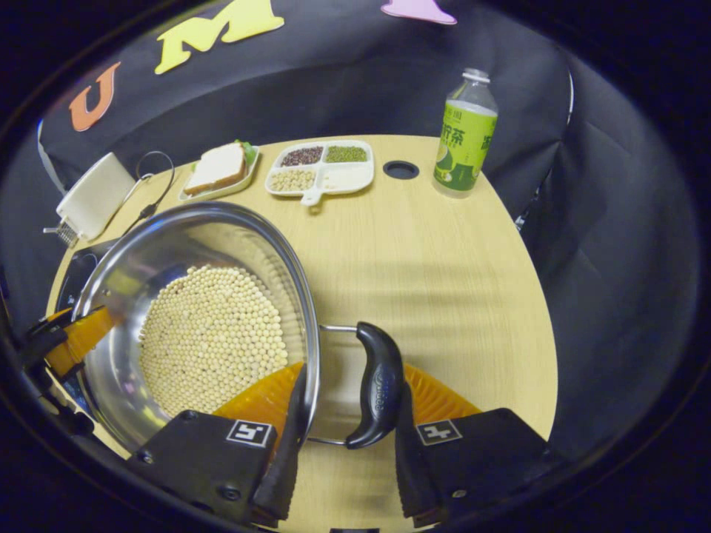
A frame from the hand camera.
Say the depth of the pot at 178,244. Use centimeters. approximately 19.4 cm
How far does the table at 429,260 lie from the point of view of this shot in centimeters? approximately 24.7 cm
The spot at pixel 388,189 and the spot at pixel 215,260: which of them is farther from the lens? the spot at pixel 388,189
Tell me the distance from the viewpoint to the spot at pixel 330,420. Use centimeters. approximately 16.2 cm
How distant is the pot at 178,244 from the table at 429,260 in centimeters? approximately 26.6 cm
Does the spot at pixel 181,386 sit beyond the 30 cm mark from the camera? no
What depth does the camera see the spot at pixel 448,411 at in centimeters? approximately 7.6 cm
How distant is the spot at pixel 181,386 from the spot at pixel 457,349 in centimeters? approximately 26.9 cm
